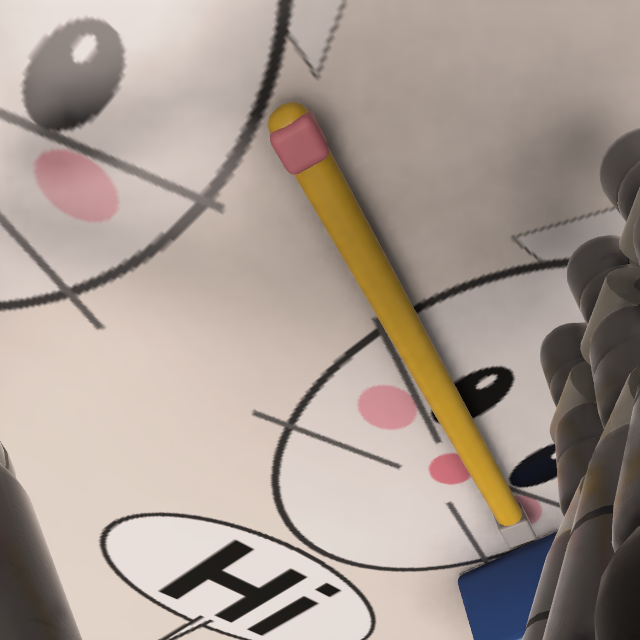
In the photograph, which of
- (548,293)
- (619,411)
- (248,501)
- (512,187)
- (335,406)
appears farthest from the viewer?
(248,501)

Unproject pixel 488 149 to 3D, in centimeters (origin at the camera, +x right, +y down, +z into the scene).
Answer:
(5.7, -5.8, 19.3)

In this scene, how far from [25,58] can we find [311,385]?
0.16 m

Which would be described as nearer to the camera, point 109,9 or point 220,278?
point 109,9

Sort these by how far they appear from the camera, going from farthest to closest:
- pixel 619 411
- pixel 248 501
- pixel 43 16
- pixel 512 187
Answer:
pixel 248 501 > pixel 512 187 > pixel 43 16 > pixel 619 411

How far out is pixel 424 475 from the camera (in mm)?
289

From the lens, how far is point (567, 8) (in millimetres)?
170

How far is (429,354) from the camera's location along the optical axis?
0.23 meters

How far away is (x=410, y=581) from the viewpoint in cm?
34.5

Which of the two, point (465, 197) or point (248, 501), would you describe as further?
point (248, 501)

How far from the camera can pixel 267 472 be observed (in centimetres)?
27.9

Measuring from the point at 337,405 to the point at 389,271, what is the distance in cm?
7.7

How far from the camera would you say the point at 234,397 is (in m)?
0.25

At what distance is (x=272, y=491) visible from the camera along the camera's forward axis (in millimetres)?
288

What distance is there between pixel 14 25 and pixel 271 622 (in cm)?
34.3

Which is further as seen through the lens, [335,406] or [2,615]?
[335,406]

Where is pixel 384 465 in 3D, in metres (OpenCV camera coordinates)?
(0.032, 0.072, 0.283)

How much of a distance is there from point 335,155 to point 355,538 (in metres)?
0.22

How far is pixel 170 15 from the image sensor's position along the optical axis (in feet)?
0.54

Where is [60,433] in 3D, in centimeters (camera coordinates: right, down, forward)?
(-11.5, 5.0, 25.4)

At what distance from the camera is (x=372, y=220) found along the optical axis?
0.20 m

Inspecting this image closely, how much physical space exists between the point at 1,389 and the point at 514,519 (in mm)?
251

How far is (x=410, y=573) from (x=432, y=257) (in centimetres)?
21.4
